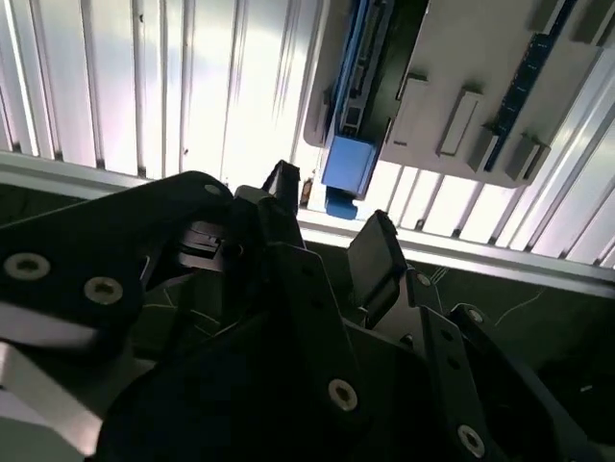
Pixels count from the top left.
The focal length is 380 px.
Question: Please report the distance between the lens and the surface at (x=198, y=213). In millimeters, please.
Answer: It's roughly 100 mm from the lens.

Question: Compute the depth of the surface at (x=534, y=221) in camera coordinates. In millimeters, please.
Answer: Roughly 380 mm.

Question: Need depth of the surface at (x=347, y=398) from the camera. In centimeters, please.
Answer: The camera is 6.6 cm from the surface at (x=347, y=398).

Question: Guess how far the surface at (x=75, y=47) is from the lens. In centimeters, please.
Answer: About 31.2 cm.

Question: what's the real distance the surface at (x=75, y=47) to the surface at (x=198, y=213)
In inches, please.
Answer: It comes to 12.0 in.

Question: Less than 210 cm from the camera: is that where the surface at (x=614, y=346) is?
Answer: Yes

